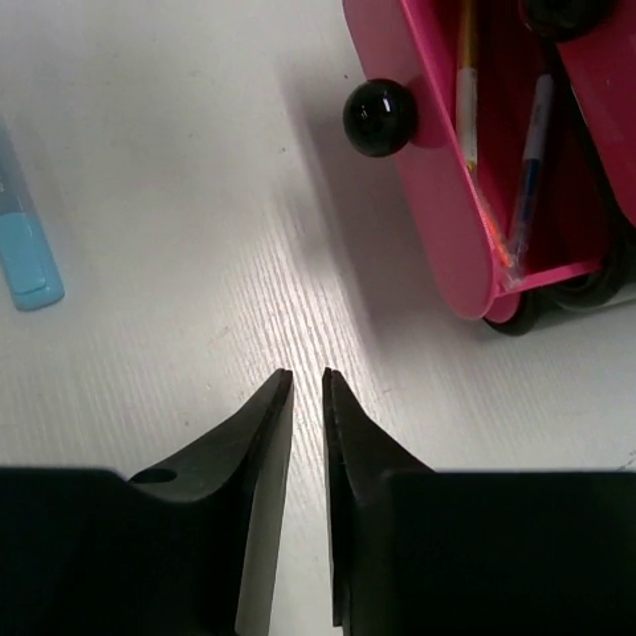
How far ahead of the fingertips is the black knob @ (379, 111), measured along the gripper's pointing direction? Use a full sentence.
Looking down the gripper's axis, the fingertips are behind the black knob @ (379, 111) by 4.4in.
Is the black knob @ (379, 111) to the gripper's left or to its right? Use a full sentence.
Relative to my fingers, the black knob @ (379, 111) is on my right.
